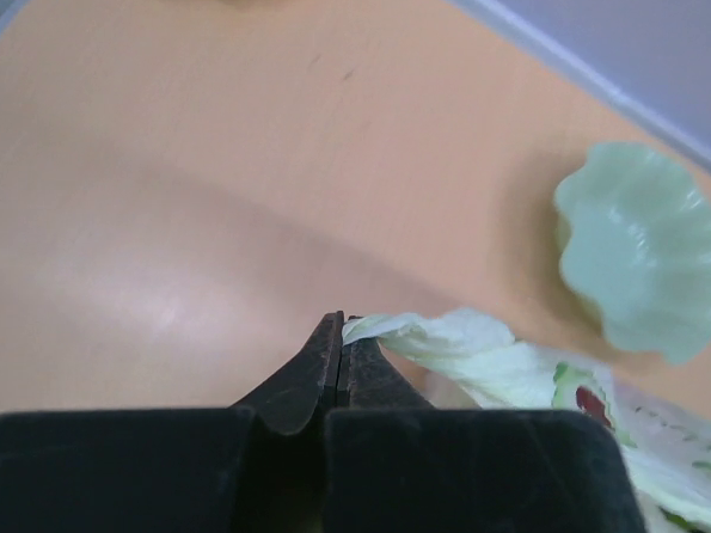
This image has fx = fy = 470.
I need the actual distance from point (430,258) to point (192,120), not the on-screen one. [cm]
About 24.4 centimetres, straight-line.
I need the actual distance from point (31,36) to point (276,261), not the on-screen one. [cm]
About 26.1 centimetres, straight-line.
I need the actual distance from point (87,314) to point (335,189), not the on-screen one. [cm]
About 22.3 centimetres, straight-line.
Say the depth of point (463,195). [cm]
Roughly 47.2 centimetres from the viewpoint.
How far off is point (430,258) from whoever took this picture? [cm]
Close to 44.2 centimetres.
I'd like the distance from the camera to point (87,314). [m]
Estimated at 0.341 metres.
